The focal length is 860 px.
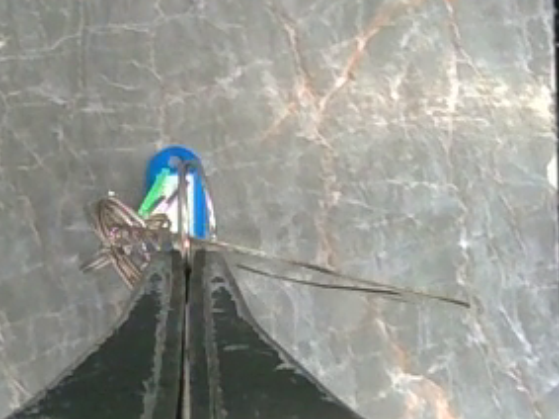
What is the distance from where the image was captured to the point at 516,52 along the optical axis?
1.153ft

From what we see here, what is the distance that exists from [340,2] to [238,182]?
84 millimetres

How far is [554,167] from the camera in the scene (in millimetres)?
350

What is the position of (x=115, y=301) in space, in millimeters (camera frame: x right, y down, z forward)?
(-65, 36, 333)

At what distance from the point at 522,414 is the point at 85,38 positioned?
22.6 centimetres

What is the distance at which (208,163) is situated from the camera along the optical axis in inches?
13.33

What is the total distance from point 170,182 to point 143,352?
24.0 centimetres

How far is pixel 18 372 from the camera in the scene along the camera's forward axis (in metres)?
0.33

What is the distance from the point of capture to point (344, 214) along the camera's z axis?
342mm

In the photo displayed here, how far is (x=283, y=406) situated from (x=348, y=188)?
10.24 inches

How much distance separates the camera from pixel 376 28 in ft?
1.14

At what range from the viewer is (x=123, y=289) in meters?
0.33

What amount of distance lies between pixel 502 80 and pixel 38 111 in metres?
0.19

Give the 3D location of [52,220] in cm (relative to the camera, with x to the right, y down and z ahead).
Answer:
(-9.0, 0.4, 33.3)

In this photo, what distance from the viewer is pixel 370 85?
346 millimetres

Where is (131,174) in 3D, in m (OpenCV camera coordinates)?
(-0.059, -0.014, 0.336)

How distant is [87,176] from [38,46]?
57 mm

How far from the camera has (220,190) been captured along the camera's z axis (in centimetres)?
33.8
